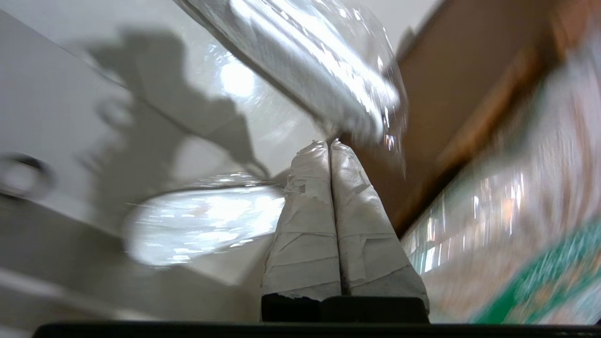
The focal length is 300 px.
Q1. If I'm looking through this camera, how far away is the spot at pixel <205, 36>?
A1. About 289 mm.

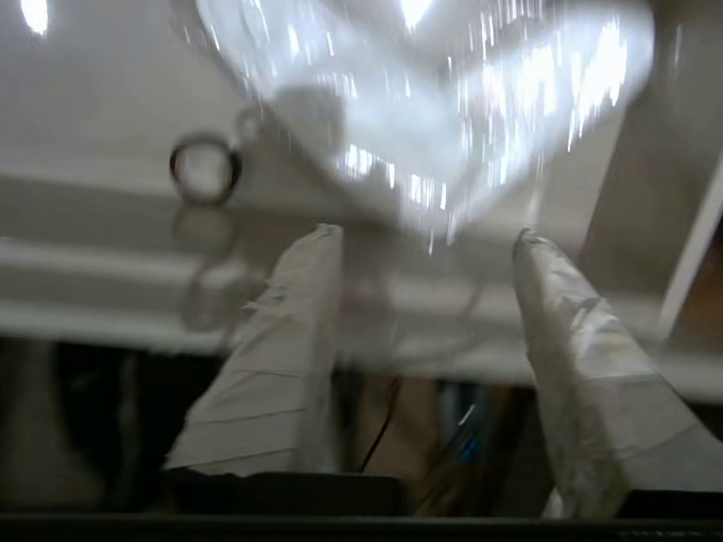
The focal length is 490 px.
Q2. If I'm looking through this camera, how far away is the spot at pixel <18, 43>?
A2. About 428 mm.

